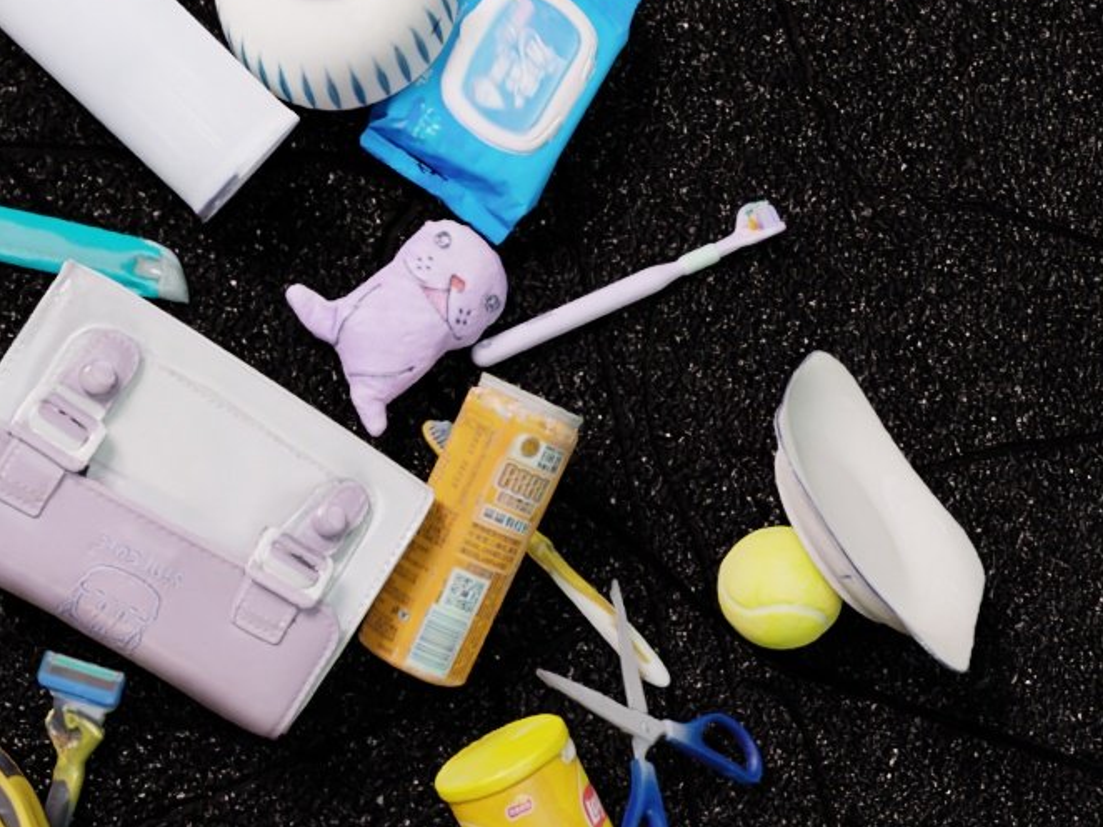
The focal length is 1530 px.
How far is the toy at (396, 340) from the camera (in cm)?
75.9
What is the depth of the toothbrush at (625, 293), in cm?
80.6
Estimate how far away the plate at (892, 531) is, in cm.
80.1
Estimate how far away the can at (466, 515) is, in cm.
74.5
